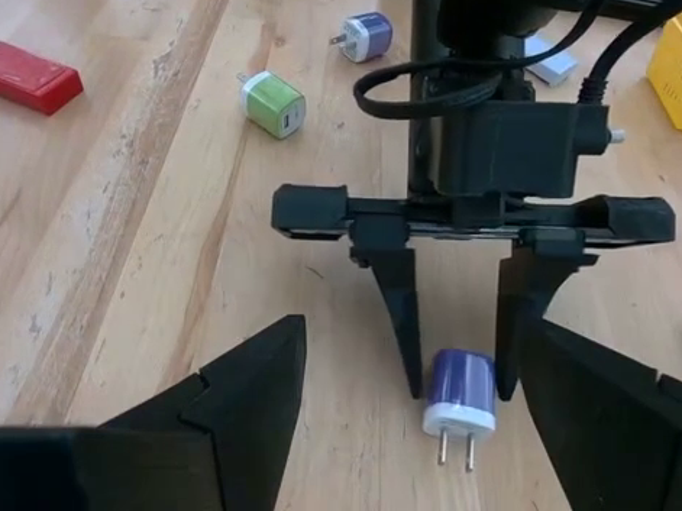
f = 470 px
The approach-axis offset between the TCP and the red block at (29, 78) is 22.5cm.
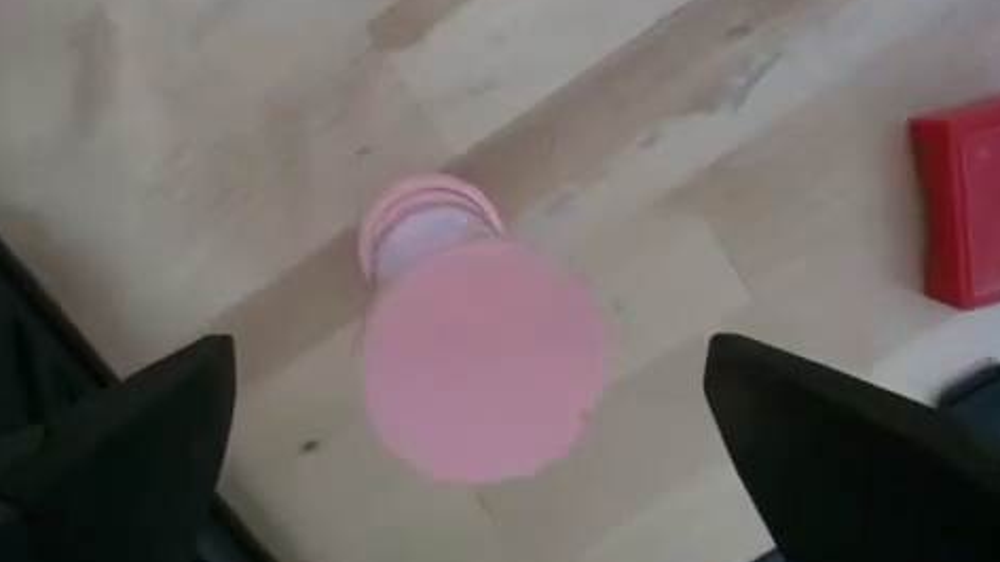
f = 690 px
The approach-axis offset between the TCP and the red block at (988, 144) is 9.5cm.
